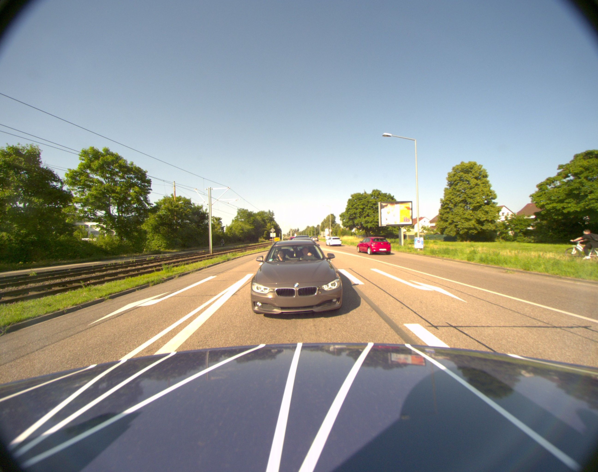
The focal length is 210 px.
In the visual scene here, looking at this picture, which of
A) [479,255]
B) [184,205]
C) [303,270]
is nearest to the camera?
[303,270]

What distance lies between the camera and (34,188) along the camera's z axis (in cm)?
1545

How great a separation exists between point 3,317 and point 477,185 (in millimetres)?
50643

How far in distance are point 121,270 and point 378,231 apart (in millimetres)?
65811

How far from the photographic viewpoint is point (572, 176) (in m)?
23.2

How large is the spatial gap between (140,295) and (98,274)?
7946mm

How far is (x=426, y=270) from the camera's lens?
10029mm

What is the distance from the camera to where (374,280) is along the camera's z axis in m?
7.67

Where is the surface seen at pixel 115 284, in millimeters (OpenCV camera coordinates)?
(-7215, 1818, 8182)

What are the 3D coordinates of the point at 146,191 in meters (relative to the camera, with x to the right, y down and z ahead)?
(-19.74, -5.98, 26.93)

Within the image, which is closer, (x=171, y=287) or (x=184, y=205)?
(x=171, y=287)

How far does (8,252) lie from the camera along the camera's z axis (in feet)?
48.8

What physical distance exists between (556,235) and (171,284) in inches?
1937

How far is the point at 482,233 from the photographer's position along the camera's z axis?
131 ft

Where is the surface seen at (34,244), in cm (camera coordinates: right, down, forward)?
(-2108, 51, 1667)

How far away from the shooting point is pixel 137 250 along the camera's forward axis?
25549 millimetres

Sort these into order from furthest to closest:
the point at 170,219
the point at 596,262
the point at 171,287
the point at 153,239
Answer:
the point at 153,239
the point at 170,219
the point at 596,262
the point at 171,287

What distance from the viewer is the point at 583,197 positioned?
72.0 feet

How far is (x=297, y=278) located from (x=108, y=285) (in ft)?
30.9

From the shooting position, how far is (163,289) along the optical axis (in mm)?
7552

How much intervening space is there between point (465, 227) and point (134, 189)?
160 ft

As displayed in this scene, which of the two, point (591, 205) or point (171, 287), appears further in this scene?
point (591, 205)

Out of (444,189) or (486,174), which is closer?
(486,174)
